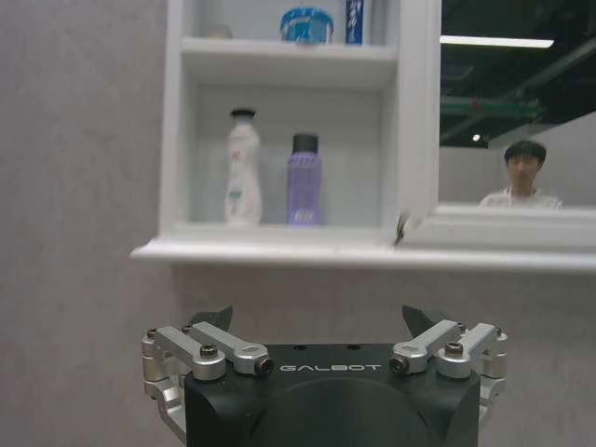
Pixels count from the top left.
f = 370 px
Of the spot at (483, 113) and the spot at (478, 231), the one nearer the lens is the spot at (478, 231).
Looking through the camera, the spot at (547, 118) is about 55 cm away.
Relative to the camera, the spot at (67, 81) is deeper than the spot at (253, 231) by 11 cm.
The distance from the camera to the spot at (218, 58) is 45 cm.
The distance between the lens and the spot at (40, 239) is 53 cm.
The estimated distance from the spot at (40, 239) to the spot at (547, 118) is 77 cm.
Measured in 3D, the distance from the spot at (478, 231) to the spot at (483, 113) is 20 cm.
